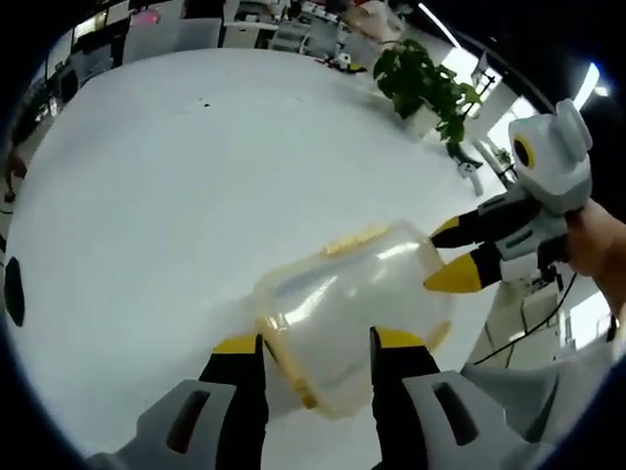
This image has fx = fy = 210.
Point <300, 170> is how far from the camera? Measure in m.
Roughly 0.281 m from the viewpoint.

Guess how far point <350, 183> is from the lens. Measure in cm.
Depth: 30.7 cm.

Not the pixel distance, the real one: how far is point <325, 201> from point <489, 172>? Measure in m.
~1.423 m

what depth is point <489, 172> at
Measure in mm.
Approximately 1004 mm.

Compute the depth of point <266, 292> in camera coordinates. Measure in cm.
18.5 cm.

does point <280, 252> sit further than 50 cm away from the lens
nope

